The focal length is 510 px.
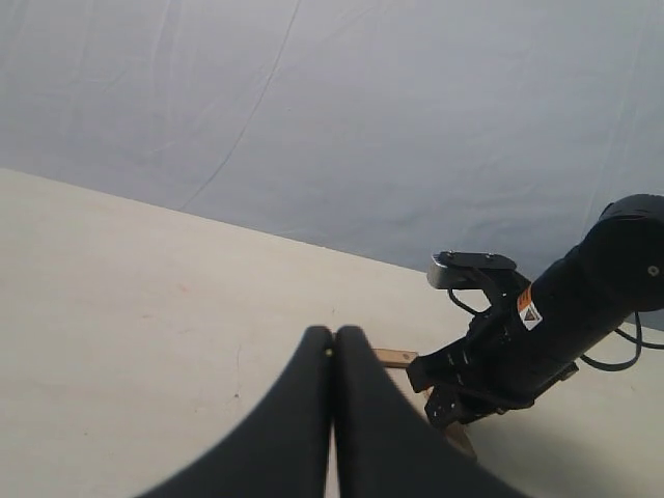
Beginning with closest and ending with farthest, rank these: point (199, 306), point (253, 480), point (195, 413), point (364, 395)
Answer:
point (253, 480), point (364, 395), point (195, 413), point (199, 306)

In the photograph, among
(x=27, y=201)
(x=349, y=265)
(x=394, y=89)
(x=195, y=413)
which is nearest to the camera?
(x=195, y=413)

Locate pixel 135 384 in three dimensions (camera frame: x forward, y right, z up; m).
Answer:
(0.396, -0.150, -0.122)

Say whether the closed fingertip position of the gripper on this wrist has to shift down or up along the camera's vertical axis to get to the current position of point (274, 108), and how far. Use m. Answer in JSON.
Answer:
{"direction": "up", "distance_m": 0.219}

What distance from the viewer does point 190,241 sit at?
64.2 centimetres

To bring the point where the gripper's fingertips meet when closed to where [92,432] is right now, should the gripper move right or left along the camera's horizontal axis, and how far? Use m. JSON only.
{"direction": "left", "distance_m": 0.161}

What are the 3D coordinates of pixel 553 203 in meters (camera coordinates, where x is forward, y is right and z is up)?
(0.941, 0.409, 0.041)

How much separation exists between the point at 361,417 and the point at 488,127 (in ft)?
2.832

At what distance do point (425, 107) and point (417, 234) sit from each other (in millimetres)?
226

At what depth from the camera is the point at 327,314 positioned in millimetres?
577

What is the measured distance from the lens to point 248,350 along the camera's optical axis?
1.558 ft

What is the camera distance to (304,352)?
3.95 inches

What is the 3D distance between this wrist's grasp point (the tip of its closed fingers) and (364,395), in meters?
0.035

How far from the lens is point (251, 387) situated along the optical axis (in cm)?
43.1

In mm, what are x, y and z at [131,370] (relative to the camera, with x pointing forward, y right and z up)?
(407, -157, -115)

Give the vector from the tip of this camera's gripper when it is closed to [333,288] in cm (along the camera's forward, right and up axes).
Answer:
(52.0, 0.3, -4.7)

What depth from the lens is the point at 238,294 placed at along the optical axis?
1.839 ft

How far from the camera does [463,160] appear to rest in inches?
35.02

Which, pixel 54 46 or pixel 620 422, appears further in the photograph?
pixel 54 46

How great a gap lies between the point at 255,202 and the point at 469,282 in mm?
504

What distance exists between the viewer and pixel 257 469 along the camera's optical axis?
2.49 inches

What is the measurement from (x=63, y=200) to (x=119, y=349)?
11.61 inches

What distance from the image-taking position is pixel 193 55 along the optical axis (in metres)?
0.768

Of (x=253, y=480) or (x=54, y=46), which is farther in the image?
(x=54, y=46)

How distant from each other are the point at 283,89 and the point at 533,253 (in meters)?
0.554

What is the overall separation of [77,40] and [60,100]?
0.292ft
